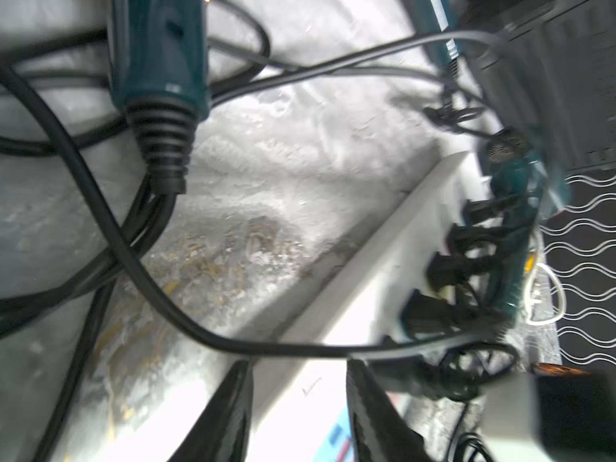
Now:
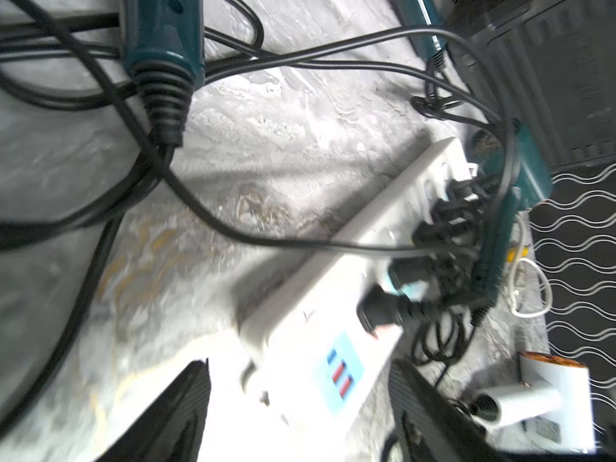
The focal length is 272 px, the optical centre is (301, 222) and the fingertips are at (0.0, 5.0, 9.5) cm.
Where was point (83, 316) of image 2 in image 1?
[72, 401]
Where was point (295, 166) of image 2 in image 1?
[309, 192]
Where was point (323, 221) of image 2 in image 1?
[339, 250]
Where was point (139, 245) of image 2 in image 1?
[136, 306]
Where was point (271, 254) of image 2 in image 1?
[284, 294]
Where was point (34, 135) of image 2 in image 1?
[6, 188]
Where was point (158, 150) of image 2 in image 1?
[156, 201]
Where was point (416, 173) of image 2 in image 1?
[429, 195]
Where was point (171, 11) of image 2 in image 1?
[169, 37]
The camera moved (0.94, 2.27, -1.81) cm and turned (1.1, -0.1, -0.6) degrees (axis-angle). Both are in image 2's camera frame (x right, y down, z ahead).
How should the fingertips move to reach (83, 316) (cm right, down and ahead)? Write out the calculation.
In image 1: (72, 401)
Lens distortion: small
With the camera's turn undone = (72, 401) rotated by (-1.1, 0.1, 0.6) degrees = (68, 406)
Disparity in y = 406 - 316 = 90 px
Pixels from centre = 406 - 222 = 184 px
Depth = (focal length · move down - pixels from centre · move ahead) / disparity = (272 · 2.27 - 184 · (-1.81)) / 90 = (617.44 - (-333.04)) / 90 = 950.48 / 90 = 10.6 cm
Right of the camera ≈ -8.5 cm
Down from the camera ≈ 3.5 cm
Offset = (right, down, depth) - fingertips = (-8.5, 3.5, 10.6) - (0.0, 5.0, 9.5) = (-8.5, -1.5, 1.1) cm
Between the fingers? no
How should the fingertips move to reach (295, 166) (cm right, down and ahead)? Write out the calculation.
In image 1: (309, 192)
Lens distortion: small
With the camera's turn undone = (309, 192) rotated by (-1.1, 0.1, 0.6) degrees = (310, 197)
Disparity in y = 197 - 166 = 31 px
Pixels from centre = 197 - 222 = -25 px
Depth = (focal length · move down - pixels from centre · move ahead) / disparity = (272 · 2.27 - (-25) · (-1.81)) / 31 = (617.44 - 45.25) / 31 = 572.19 / 31 = 18.5 cm
Right of the camera ≈ -0.4 cm
Down from the camera ≈ -3.6 cm
Offset = (right, down, depth) - fingertips = (-0.4, -3.6, 18.5) - (0.0, 5.0, 9.5) = (-0.4, -8.6, 9.0) cm
Between the fingers? no
